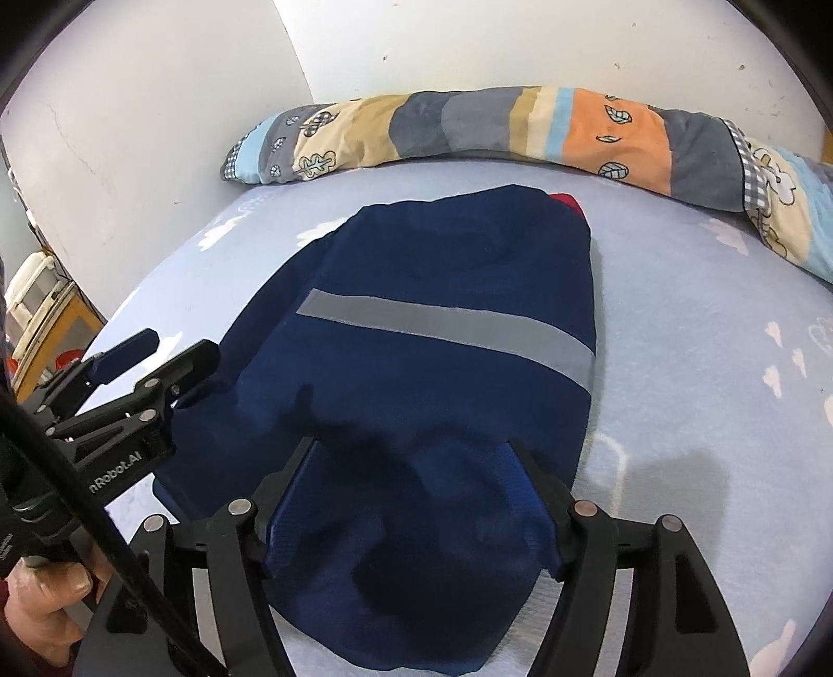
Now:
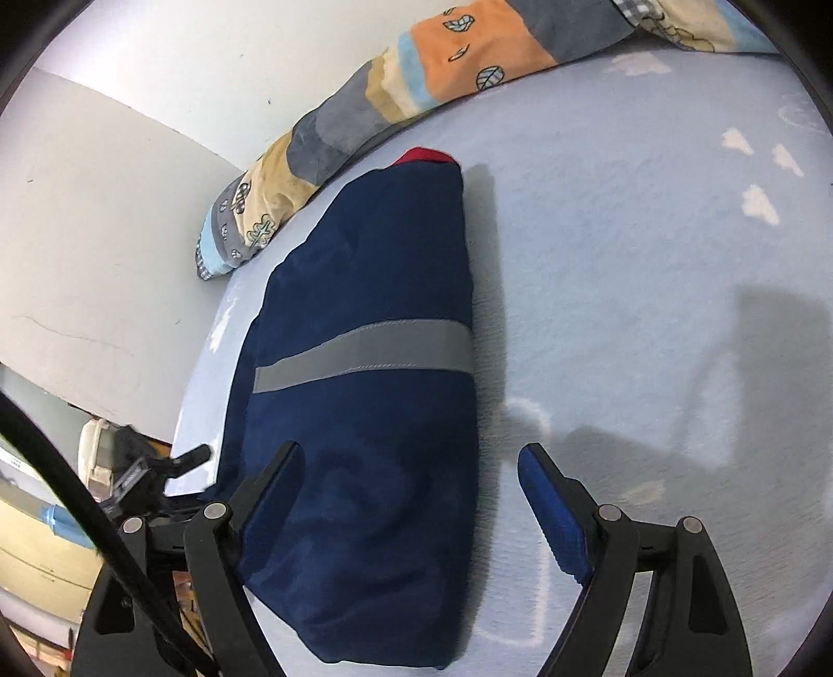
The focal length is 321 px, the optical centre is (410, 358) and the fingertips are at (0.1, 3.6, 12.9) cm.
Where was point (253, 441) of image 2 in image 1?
[282, 366]
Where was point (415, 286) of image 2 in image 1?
[573, 304]
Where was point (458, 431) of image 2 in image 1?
[566, 442]
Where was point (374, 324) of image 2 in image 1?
[515, 316]
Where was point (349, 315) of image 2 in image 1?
[486, 295]
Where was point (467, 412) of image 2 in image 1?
[583, 428]
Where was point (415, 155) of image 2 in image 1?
[568, 201]
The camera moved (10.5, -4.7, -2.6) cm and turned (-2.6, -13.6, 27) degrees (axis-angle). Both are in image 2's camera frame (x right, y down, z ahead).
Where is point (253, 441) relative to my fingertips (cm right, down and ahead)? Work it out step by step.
Same point in image 1: (282, 366)
Lens distortion: too large to triangulate
Depth ≈ 24.3 cm
Right of the camera ≈ -13.4 cm
Down from the camera ≈ 7.1 cm
From the fingertips = (right, down, depth) - fingertips = (-13.4, 7.1, 24.3) - (0.1, 3.6, 12.9) = (-13.5, 3.5, 11.4) cm
Is that point where the fingertips would close? no
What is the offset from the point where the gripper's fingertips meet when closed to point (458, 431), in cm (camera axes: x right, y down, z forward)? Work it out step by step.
Same point in image 1: (566, 442)
Lens distortion: too large to triangulate
Depth ≈ 14.7 cm
Right of the camera = (x - centre x) · depth / focal length = (458 - 410) · 14.7 / 321 = 2.2 cm
Down from the camera = (y - centre y) · depth / focal length = (431 - 358) · 14.7 / 321 = 3.3 cm
From the fingertips = (right, down, depth) - fingertips = (2.2, 3.3, 14.7) - (0.1, 3.6, 12.9) = (2.1, -0.3, 1.8) cm
Is that point where the fingertips would close? no
